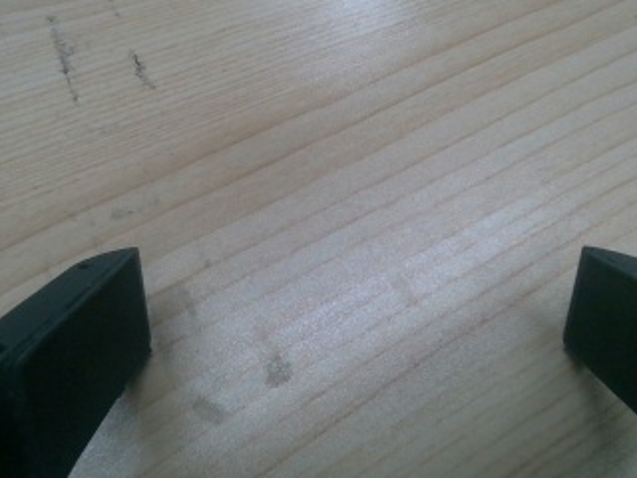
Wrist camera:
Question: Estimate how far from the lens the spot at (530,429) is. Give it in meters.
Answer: 0.090 m, roughly.

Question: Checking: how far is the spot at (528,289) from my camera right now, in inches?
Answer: Looks like 4.1 in.

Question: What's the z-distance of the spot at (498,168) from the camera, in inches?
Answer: Looks like 4.7 in.

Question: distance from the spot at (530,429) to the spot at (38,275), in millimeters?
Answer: Just about 117 mm.

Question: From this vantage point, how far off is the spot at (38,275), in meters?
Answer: 0.103 m, roughly.

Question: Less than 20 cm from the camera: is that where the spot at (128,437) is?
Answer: Yep.

